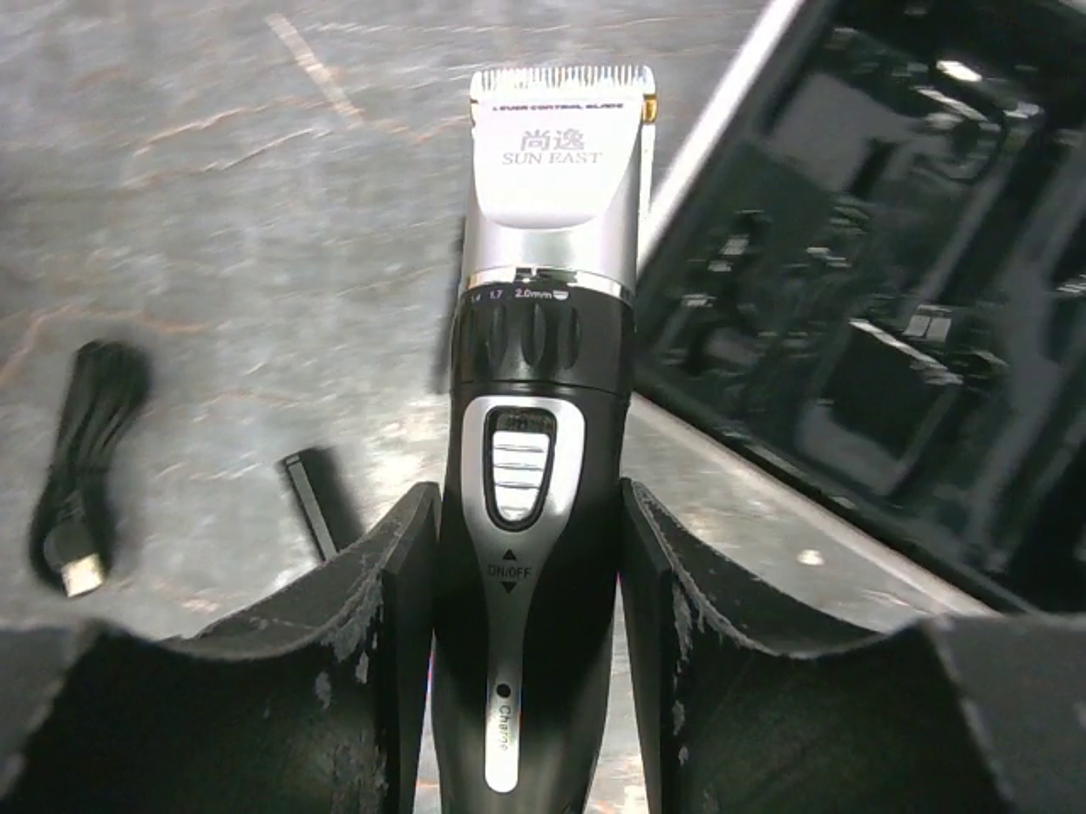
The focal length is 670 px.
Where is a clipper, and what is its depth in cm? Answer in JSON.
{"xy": [564, 136], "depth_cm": 14.3}
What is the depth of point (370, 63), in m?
0.302
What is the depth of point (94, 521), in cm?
27.9
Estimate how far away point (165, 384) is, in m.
0.297
